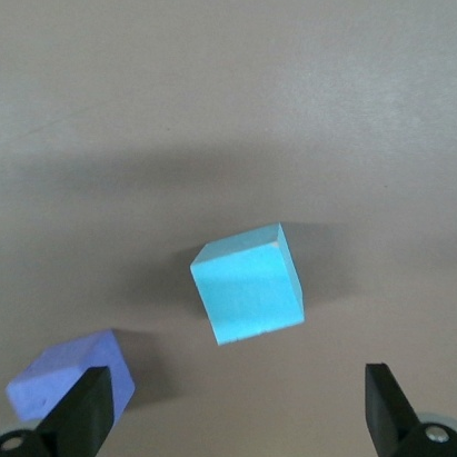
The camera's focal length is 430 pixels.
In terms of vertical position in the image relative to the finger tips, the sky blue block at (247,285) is further up.
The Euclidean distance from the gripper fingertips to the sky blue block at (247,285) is 12.3 cm.
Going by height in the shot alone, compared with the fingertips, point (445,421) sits lower.
